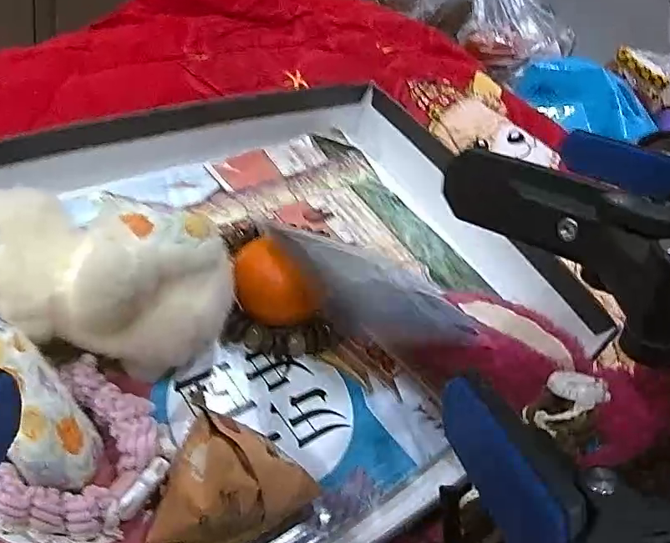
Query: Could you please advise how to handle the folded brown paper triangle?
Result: Grip lightly to avoid crushing it.
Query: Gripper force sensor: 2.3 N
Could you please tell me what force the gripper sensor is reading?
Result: The gripper force sensor reads 2.3 N.
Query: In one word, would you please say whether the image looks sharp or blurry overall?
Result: Blurry
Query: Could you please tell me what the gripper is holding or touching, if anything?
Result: The gripper's jaws are open around a fuzzy dark pink item, but it isn't clear that they are gripping it.
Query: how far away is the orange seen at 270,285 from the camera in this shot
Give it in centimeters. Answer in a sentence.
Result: It's roughly 19.4 centimeters from the lens.
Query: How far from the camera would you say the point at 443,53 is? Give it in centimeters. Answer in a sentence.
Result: The depth is 46.6 centimeters.
